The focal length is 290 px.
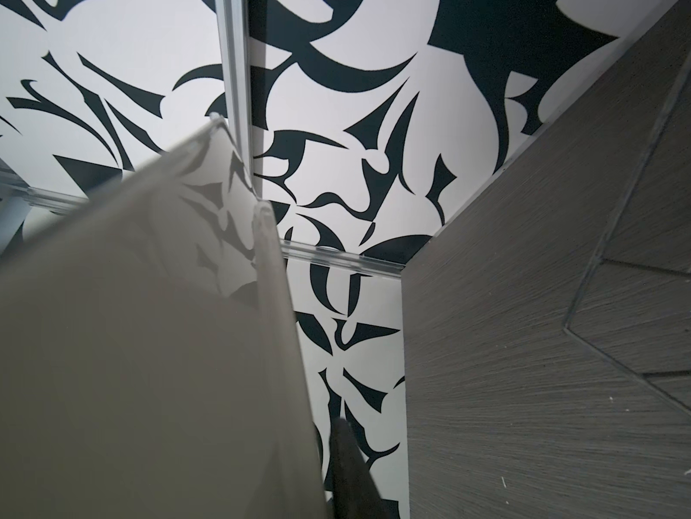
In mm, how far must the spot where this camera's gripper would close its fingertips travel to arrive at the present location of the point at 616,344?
316

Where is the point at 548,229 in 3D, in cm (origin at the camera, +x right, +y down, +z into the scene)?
(23.3, -3.2, 37.3)

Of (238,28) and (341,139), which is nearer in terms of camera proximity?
(238,28)

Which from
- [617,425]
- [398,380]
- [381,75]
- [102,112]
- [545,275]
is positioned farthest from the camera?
[398,380]

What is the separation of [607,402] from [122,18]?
640mm

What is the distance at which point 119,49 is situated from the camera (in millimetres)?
356

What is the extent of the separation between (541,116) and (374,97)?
0.742ft

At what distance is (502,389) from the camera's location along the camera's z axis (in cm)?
38.9

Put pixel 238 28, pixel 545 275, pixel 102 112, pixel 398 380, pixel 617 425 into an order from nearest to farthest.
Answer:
pixel 617 425, pixel 238 28, pixel 545 275, pixel 102 112, pixel 398 380

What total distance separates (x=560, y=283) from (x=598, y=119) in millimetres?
164

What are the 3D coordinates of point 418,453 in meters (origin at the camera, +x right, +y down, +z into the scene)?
(0.127, 0.326, 0.538)

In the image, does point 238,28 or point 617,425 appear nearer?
point 617,425

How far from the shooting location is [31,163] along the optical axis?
0.535 m

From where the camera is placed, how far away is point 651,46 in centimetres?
31.0

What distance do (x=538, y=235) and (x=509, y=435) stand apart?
226 millimetres

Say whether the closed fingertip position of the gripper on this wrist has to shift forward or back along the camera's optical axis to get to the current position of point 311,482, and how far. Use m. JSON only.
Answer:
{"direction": "back", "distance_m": 0.025}

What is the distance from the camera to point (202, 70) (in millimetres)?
382

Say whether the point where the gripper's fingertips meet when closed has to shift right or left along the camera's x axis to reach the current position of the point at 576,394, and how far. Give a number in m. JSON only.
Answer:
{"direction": "right", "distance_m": 0.232}

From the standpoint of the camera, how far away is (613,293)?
0.976 feet

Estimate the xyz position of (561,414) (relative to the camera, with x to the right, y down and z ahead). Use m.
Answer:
(0.213, 0.145, 0.320)

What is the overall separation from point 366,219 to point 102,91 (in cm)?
51.0

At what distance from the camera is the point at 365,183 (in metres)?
0.560

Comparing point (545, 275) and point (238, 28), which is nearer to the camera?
point (238, 28)

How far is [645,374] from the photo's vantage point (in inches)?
10.43

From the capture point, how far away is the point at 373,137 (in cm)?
47.6

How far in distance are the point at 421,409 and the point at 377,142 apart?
0.453 metres

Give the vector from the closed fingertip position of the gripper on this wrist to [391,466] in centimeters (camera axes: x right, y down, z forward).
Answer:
(10.4, 35.4, 52.8)
